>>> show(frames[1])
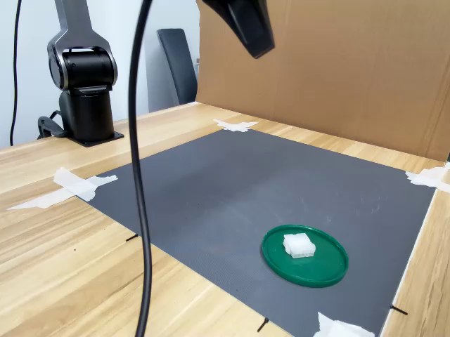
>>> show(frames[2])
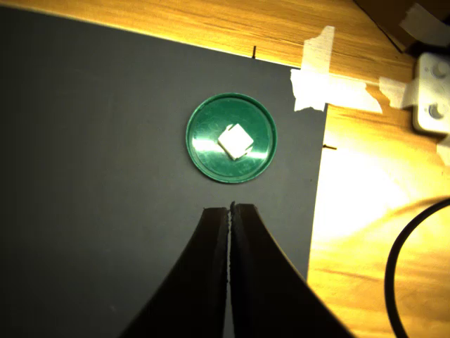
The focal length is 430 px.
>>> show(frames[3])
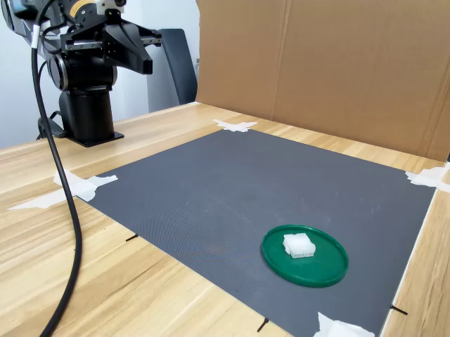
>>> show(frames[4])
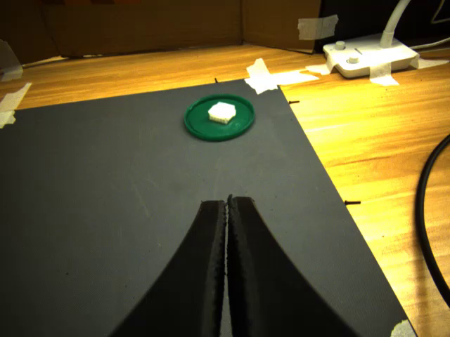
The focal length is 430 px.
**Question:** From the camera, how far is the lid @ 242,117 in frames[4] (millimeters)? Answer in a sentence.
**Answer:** It's roughly 421 millimetres from the lens.

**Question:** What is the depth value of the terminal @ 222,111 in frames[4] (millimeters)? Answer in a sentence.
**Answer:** It's roughly 422 millimetres from the lens.

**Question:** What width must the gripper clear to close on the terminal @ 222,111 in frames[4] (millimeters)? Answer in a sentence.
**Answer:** I'd estimate 27 millimetres.

